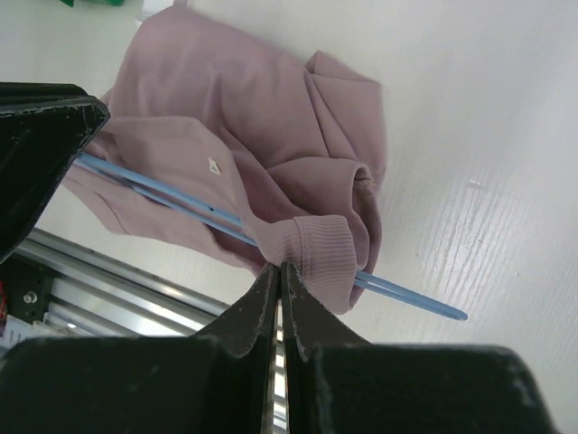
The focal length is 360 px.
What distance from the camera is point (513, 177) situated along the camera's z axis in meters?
0.27

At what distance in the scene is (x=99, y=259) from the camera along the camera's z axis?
38.1 centimetres

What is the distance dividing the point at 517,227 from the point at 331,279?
20.1 centimetres

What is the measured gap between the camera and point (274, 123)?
285 mm

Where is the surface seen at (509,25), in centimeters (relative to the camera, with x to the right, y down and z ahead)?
(16.7, -14.6, 26.4)

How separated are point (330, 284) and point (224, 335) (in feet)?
0.30

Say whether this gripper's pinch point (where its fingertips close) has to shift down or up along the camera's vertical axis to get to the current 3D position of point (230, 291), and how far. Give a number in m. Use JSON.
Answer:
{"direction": "down", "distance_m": 0.049}

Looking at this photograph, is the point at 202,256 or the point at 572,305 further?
the point at 202,256

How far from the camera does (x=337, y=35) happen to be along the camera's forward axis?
0.30 m

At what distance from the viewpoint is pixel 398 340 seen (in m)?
0.31

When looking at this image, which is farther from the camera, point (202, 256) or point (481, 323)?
point (202, 256)

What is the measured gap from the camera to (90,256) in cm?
38.4

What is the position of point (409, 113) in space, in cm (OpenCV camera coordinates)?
(9.8, -8.7, 28.7)

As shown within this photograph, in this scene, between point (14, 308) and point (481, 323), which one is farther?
point (14, 308)

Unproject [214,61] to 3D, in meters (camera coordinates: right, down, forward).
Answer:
(-0.062, -0.131, 0.291)

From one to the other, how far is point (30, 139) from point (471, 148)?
28.7 centimetres

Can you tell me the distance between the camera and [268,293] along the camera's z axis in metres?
0.10

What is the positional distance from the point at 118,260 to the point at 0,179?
0.810 feet

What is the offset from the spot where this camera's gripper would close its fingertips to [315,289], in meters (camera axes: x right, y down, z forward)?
(0.015, 0.011, 0.008)

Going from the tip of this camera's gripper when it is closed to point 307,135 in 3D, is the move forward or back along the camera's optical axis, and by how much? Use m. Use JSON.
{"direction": "forward", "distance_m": 0.131}

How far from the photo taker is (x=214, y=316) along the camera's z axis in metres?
0.35

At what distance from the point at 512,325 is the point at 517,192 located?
108 millimetres

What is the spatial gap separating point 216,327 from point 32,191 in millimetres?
131

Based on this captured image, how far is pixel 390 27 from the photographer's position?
11.21 inches

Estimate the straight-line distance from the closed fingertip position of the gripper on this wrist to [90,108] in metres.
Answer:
0.11

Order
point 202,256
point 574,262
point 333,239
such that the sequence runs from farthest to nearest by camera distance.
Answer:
point 202,256, point 574,262, point 333,239

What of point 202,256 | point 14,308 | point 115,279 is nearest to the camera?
point 202,256
